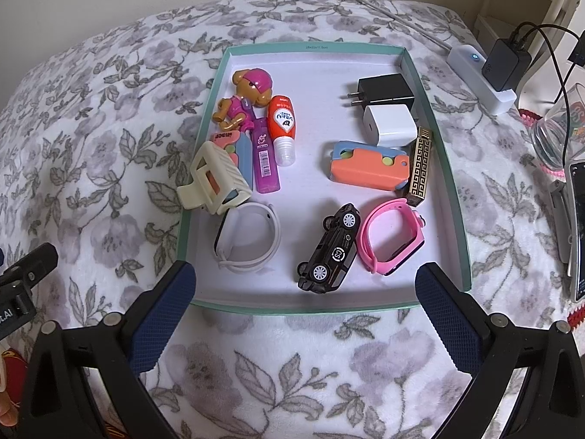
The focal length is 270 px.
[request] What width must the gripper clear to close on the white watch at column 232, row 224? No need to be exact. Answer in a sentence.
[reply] My estimate is 47 millimetres.
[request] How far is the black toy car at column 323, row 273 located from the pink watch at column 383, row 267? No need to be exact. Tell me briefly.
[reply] ~48 millimetres
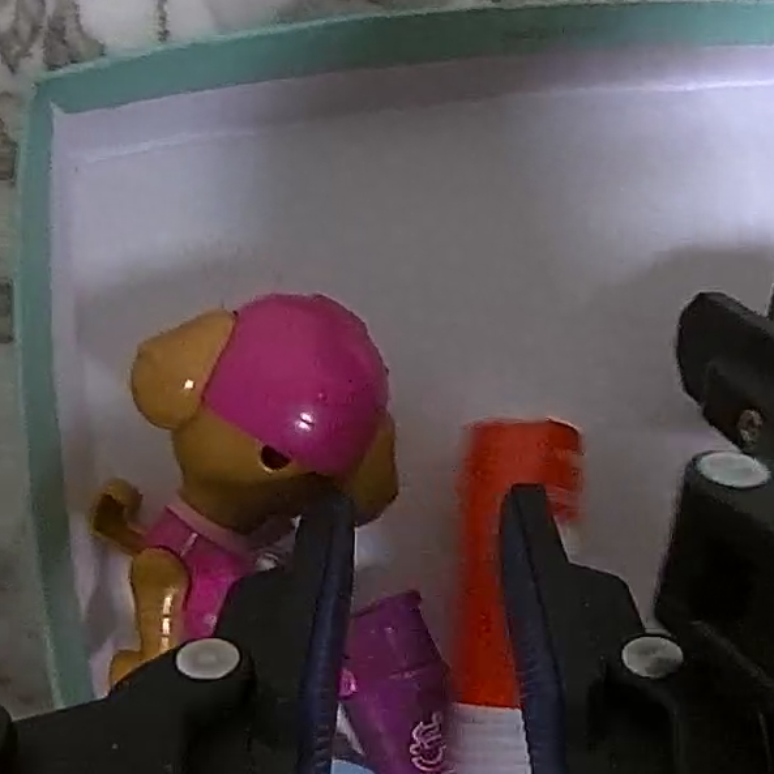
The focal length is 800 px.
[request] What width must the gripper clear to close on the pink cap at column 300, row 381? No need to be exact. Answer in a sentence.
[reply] My estimate is 27 millimetres.
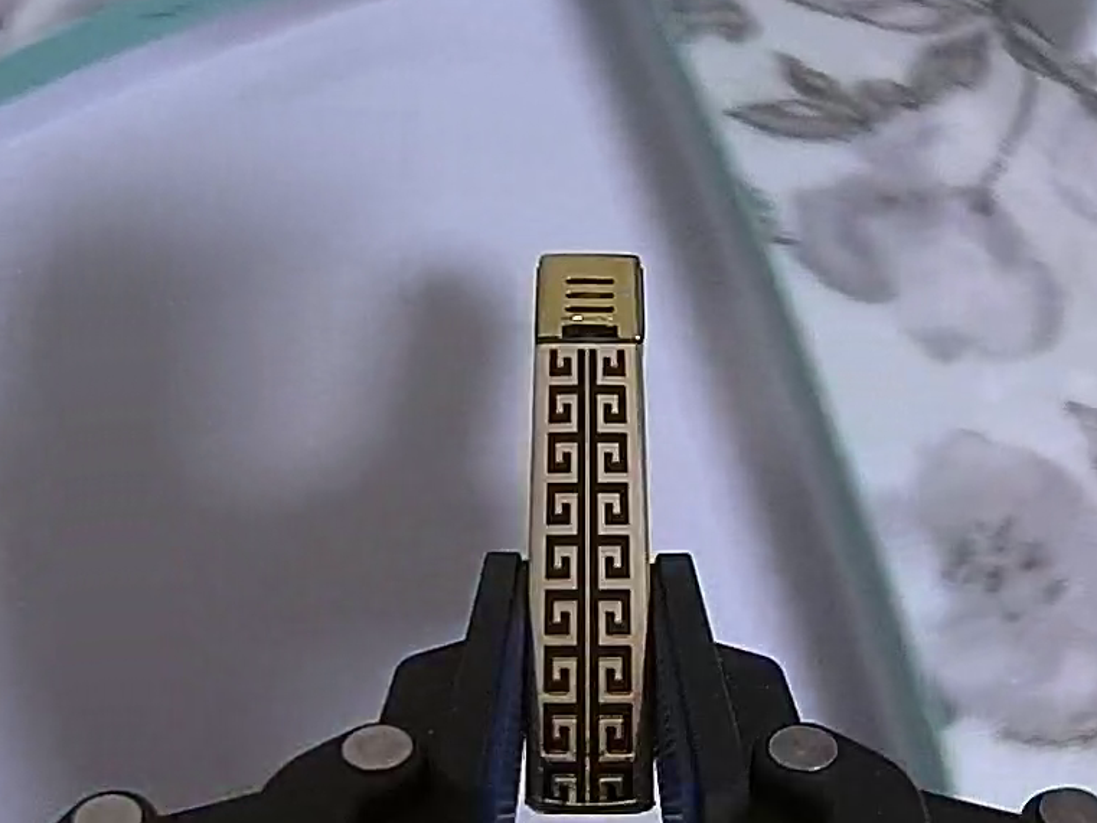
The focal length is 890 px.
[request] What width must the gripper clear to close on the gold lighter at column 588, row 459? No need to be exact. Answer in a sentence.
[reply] My estimate is 15 millimetres.
